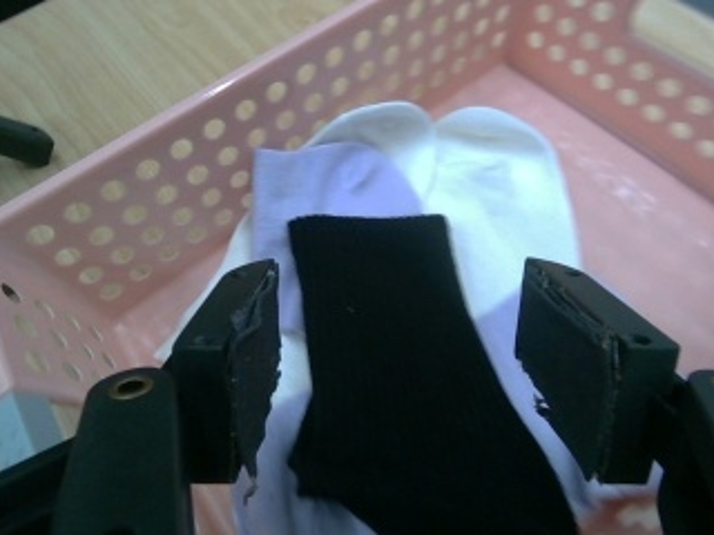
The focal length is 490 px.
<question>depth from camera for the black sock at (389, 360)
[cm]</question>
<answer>17.5</answer>
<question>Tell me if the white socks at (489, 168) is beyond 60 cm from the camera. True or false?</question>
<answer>False</answer>
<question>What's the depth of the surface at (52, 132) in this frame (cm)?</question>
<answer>29.9</answer>
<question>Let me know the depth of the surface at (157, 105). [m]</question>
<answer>0.300</answer>
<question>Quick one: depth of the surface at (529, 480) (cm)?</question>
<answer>16.0</answer>
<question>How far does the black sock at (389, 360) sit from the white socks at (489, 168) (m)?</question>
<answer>0.121</answer>
